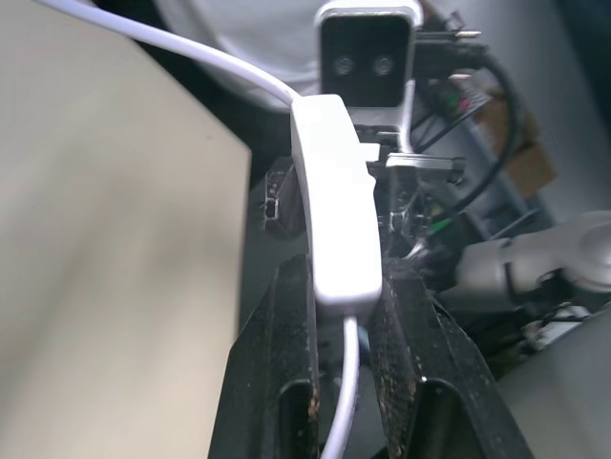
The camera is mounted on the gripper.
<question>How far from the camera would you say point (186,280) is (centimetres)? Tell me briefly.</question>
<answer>From the lens, point (186,280) is about 31.5 cm away.</answer>
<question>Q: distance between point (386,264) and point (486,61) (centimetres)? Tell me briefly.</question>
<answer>The direct distance between point (386,264) and point (486,61) works out to 14.6 cm.</answer>
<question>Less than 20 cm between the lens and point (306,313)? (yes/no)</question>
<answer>yes</answer>
